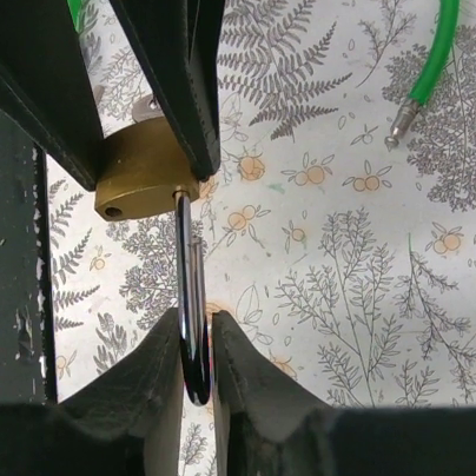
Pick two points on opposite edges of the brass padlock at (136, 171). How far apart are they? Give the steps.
Real size ≈ 2.8 cm
Endpoints: (120, 130), (154, 215)
Size in the image = √((154 − 120)² + (215 − 130)²) = 92 px
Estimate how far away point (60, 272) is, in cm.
36.8
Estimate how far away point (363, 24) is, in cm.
35.8
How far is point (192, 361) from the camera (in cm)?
11.9
